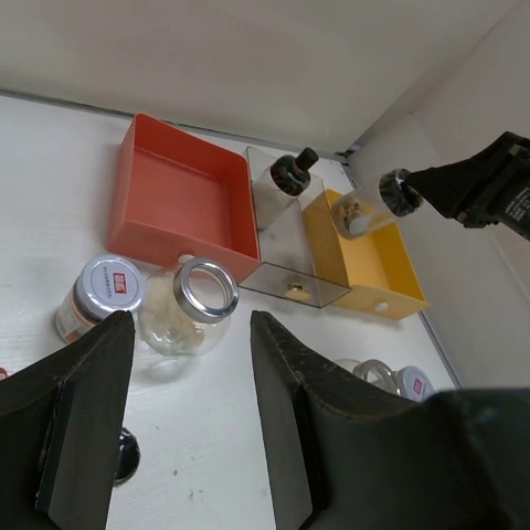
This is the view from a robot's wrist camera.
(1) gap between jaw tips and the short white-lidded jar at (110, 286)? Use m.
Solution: 0.249
